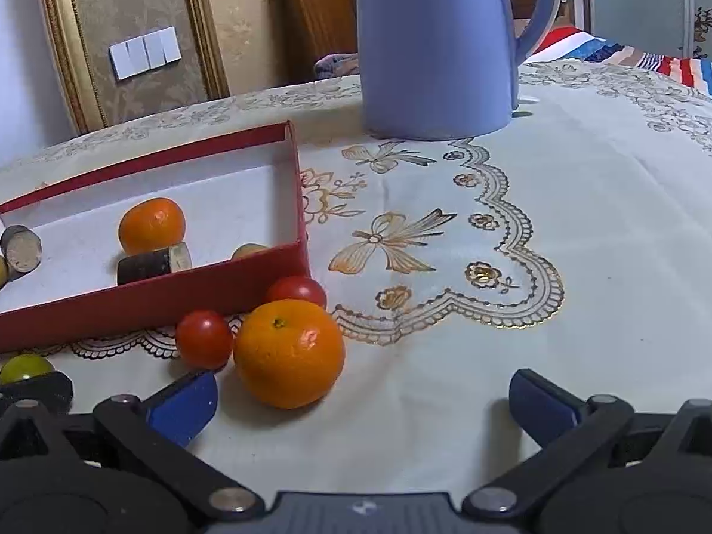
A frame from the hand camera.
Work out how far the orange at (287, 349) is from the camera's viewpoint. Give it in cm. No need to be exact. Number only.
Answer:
16
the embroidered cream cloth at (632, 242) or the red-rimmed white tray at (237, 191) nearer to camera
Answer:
embroidered cream cloth
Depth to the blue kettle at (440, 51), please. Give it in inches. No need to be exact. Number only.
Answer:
14
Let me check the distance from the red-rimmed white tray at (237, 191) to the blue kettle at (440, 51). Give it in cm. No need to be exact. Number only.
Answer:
20
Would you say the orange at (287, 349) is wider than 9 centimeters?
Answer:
Nope.
